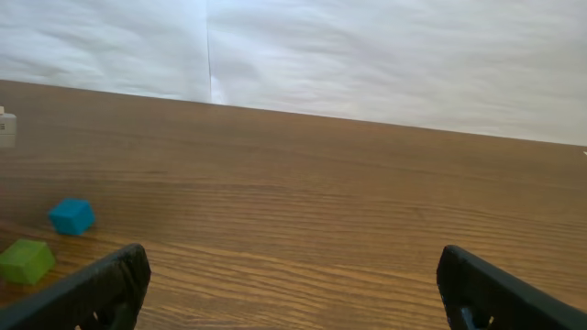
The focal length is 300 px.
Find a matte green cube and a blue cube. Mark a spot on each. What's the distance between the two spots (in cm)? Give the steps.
Matte green cube: at (27, 259), depth ≈ 25.5 cm
Blue cube: at (71, 218), depth ≈ 30.5 cm
Difference in the image plane ≈ 2.7 cm
Depth difference = 30.5 - 25.5 = 5.0 cm
Distance = √(difference in the image plane² + depth difference²) = √(2.7² + 5.0²) = 5.7 cm
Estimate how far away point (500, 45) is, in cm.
52.9
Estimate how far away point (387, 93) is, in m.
0.598
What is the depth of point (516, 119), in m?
0.600
